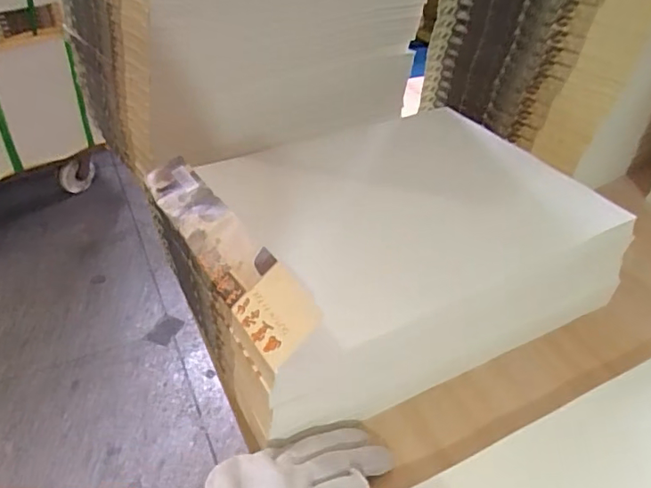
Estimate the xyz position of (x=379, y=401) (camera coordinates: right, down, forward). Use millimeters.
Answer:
(42, 122, 421)

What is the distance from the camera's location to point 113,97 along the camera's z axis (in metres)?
0.636

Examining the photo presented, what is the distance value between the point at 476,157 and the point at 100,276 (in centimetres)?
149.2

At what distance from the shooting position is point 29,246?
1.855 metres

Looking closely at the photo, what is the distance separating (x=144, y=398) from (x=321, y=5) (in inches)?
43.85

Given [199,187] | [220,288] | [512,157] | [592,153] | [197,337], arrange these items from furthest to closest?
[197,337]
[592,153]
[512,157]
[199,187]
[220,288]

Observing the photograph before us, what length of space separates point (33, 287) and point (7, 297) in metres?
0.078

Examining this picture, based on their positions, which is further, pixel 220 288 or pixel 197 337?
pixel 197 337

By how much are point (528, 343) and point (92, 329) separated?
4.569 ft

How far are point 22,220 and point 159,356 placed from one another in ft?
2.949

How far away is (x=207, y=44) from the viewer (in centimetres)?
56.9

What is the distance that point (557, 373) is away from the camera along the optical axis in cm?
47.0

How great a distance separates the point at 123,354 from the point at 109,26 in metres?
1.090

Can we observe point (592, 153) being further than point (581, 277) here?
Yes

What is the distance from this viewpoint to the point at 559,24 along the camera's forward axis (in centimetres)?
59.6

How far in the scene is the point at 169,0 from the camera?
0.505m

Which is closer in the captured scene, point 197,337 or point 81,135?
point 197,337

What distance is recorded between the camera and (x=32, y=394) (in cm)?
139.9

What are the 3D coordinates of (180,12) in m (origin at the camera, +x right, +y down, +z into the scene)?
(-0.140, -0.224, 0.524)

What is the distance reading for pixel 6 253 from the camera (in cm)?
181.4

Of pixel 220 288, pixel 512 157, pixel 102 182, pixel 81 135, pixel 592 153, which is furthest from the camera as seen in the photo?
pixel 102 182

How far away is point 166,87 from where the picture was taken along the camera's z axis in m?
0.588

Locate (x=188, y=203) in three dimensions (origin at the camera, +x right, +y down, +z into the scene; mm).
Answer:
(-117, -34, 461)
